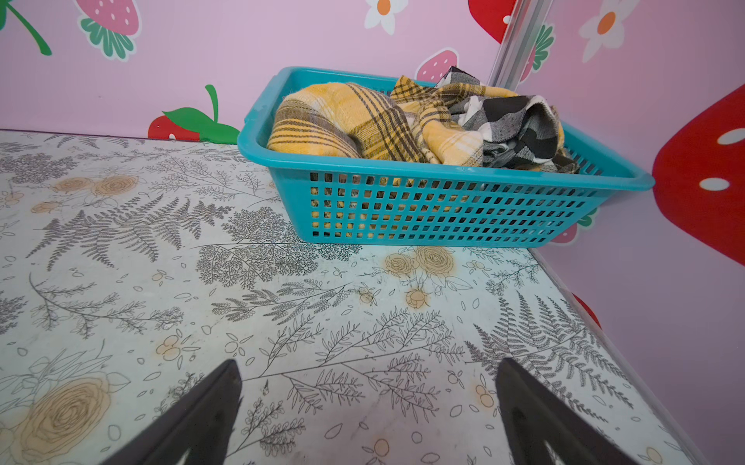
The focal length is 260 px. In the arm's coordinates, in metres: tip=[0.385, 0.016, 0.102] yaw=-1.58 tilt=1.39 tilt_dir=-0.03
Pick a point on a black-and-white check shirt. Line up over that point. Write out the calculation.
Black-and-white check shirt: pixel (520, 129)
Spot straight below the gripper: (345, 456)
Gap right in the picture ≈ 0.134 m
Gap up in the picture ≈ 0.189 m
Picture right, in the arm's axes = (cos(yaw), sin(yaw)) = (cos(-1.58), sin(-1.58)) = (-0.009, -1.000)
Picture up, in the arm's axes = (-sin(yaw), cos(yaw)) = (1.000, -0.009)
Move = gap right * picture right + gap up * picture up = 0.134 * (-0.009, -1.000) + 0.189 * (1.000, -0.009) = (0.188, -0.136) m
New position = tip + move = (0.385, 0.016) + (0.188, -0.136) = (0.573, -0.120) m
Distance to move = sqrt(0.188^2 + (-0.136)^2) = 0.232 m
Lined up before moving (within 0.02 m)? 0.232 >= 0.02, so no
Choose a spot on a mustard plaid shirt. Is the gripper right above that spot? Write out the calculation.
Mustard plaid shirt: pixel (363, 120)
Spot straight below the gripper: (345, 456)
Gap right in the picture ≈ -0.005 m (as if seen from straight overhead; perspective puts the point's pixel right of the landing spot)
Gap up in the picture ≈ 0.210 m
Picture right, in the arm's axes = (cos(yaw), sin(yaw)) = (cos(-1.58), sin(-1.58)) = (-0.009, -1.000)
Picture up, in the arm's axes = (-sin(yaw), cos(yaw)) = (1.000, -0.009)
Move = gap right * picture right + gap up * picture up = -0.005 * (-0.009, -1.000) + 0.210 * (1.000, -0.009) = (0.210, 0.003) m
New position = tip + move = (0.385, 0.016) + (0.210, 0.003) = (0.595, 0.019) m
Distance to move = sqrt(0.210^2 + 0.003^2) = 0.210 m
Lined up (within 0.02 m)? 0.210 >= 0.02, so no
